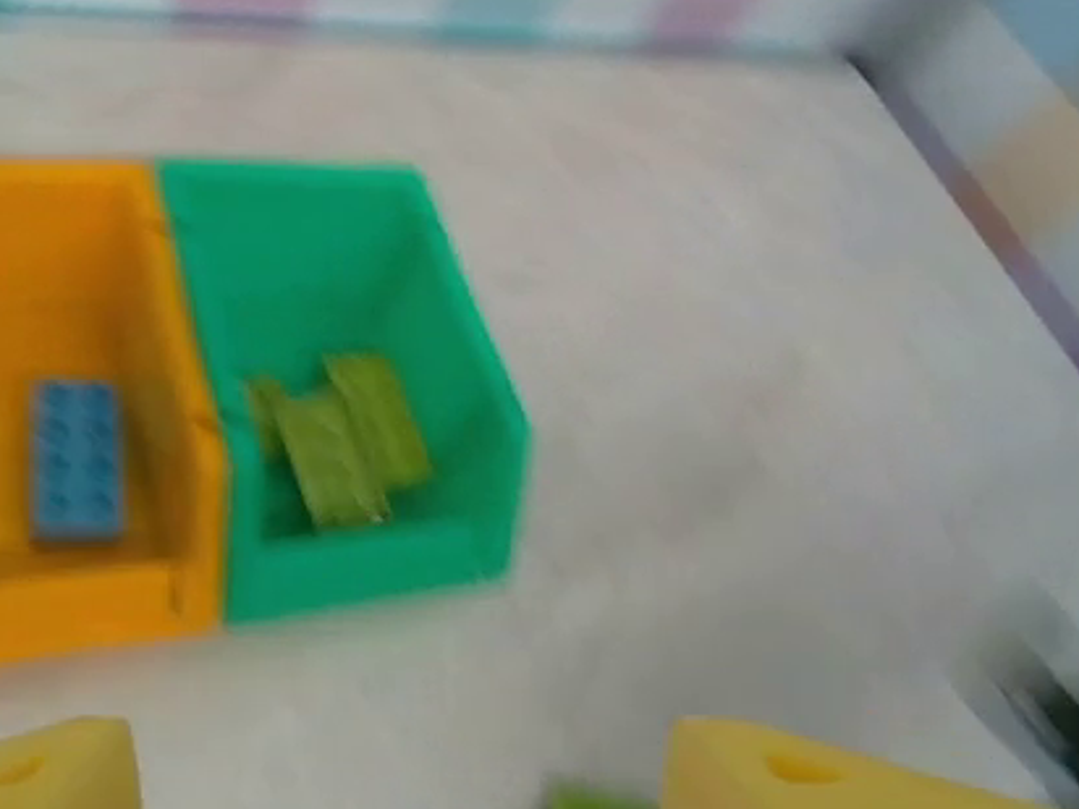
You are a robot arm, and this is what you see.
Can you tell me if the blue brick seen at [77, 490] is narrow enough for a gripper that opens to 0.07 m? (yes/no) Yes.
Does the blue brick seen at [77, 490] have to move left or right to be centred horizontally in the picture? Right.
